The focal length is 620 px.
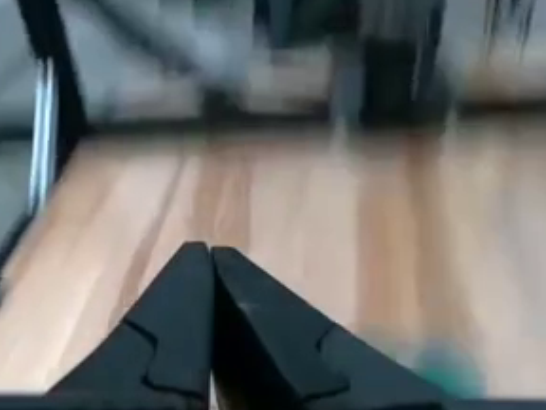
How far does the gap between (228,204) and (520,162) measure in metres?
0.27

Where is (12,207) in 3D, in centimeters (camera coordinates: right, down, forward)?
(-92.0, 1.4, 206.8)

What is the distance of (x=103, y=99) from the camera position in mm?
754

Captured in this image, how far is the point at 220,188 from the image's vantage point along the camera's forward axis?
2.048 feet

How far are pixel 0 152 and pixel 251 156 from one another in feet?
1.09

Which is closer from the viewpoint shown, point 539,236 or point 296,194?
point 539,236

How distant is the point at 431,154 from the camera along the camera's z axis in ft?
2.09

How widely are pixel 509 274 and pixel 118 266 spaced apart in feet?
1.02

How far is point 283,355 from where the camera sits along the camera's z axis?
0.225 ft

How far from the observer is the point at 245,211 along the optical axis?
1.942ft

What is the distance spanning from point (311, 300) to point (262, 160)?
207mm

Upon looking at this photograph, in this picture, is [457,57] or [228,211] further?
[457,57]

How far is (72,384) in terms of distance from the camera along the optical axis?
0.06 metres

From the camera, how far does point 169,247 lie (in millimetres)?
560

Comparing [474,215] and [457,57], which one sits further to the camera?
[457,57]

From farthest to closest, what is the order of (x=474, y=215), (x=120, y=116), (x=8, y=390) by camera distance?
1. (x=120, y=116)
2. (x=474, y=215)
3. (x=8, y=390)

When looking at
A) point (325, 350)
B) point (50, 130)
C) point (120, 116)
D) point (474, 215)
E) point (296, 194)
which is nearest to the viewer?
point (325, 350)

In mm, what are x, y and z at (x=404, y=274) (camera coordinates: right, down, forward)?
(98, 53, 509)

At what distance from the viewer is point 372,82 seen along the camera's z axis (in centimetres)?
65.6

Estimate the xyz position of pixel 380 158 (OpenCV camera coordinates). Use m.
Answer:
(0.102, -0.047, 0.640)

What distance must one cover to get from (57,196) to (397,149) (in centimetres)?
35.6

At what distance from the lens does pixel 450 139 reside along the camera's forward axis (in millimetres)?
655

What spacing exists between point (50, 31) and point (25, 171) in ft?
0.60
